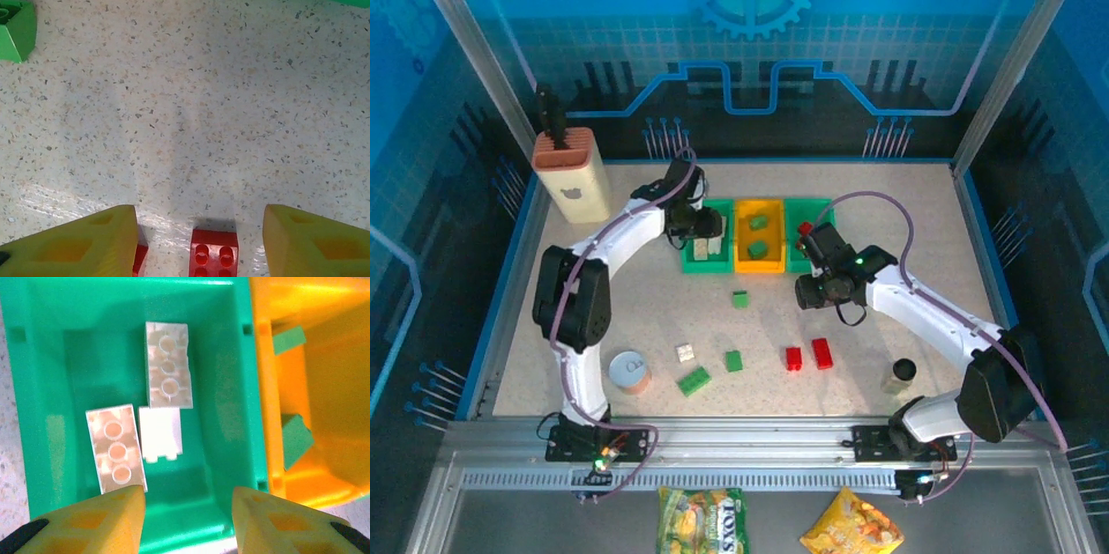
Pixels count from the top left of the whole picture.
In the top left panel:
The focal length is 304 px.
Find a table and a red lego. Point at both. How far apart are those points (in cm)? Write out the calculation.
Table: pixel (171, 182), depth ~ 21.4 cm
Red lego: pixel (215, 260), depth ~ 19.7 cm
Gap in the image plane ~ 5.6 cm
Depth gap = 21.4 - 19.7 = 1.7 cm
Distance = sqrt(gap in the image plane**2 + depth gap**2) = sqrt(5.6**2 + 1.7**2) = 5.9 cm
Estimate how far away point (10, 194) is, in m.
0.223
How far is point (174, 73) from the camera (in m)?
0.210
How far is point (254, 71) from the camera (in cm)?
20.6
